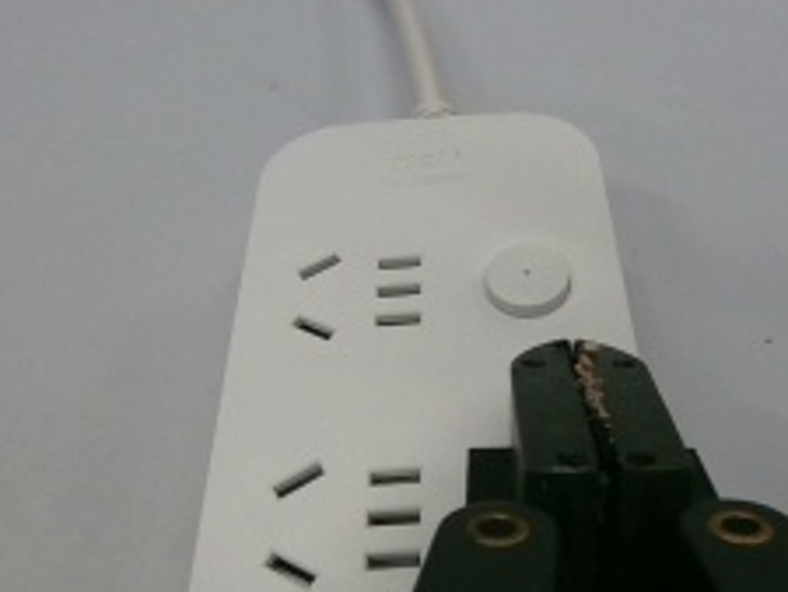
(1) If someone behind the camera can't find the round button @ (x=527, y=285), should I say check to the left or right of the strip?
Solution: Right.
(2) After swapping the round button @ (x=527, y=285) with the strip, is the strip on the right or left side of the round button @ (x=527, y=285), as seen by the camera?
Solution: Right.
